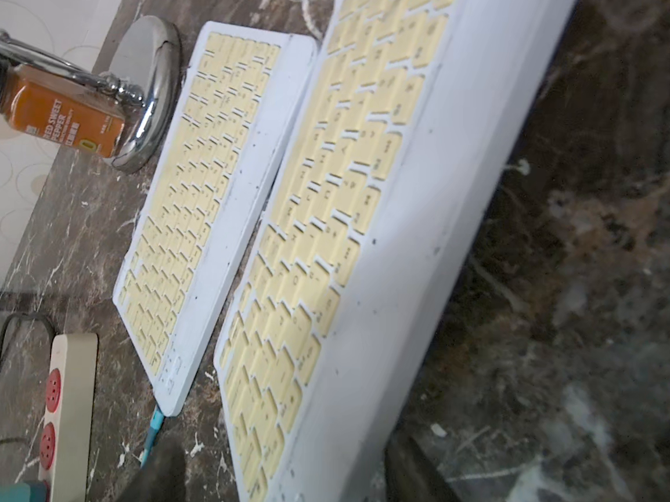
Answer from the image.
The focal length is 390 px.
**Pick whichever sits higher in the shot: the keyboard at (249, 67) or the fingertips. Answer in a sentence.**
The keyboard at (249, 67) is higher in the shot.

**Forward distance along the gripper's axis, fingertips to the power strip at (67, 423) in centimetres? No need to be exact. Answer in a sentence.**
Ignoring sideways offset, the power strip at (67, 423) is ahead of the fingertips along the gripper's axis by 18 centimetres.

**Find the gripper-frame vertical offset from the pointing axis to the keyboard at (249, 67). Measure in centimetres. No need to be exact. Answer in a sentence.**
In the gripper's frame, the keyboard at (249, 67) sits relative to its pointing line, up or down, at 6 centimetres up.

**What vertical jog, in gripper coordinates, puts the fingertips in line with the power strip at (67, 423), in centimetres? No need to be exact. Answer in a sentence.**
The gripper's vertical error to the power strip at (67, 423), expressed in its own frame, is 22 centimetres down.

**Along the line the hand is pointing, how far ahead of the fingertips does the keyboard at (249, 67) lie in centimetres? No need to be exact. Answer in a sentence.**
The along-axis distance from the fingertips to the keyboard at (249, 67) works out to 21 centimetres.

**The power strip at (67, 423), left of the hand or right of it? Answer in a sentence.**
To grasp the power strip at (67, 423), the jaws have to slide left.

